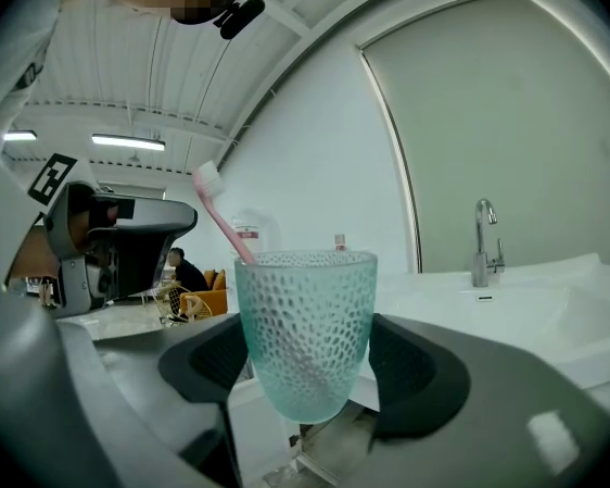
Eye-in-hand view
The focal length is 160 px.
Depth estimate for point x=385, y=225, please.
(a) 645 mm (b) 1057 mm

(a) 645 mm

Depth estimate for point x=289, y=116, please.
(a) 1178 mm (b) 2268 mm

(a) 1178 mm

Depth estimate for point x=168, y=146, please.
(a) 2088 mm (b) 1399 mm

(a) 2088 mm

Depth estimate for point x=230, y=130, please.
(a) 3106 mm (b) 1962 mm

(b) 1962 mm

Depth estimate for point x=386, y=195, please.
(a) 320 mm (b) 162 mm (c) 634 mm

(c) 634 mm

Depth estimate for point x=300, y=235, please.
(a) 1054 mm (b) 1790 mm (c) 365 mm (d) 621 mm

(a) 1054 mm

